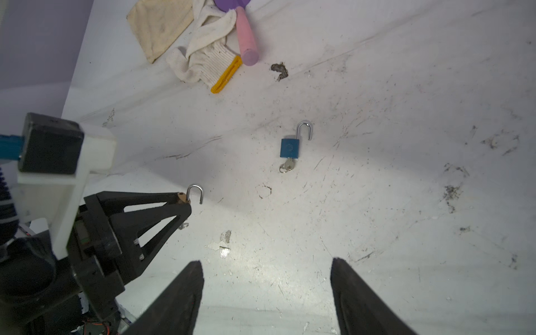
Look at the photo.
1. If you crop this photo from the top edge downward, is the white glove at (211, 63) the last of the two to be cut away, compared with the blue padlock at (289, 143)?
no
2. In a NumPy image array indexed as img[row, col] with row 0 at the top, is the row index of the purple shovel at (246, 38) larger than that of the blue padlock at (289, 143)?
no
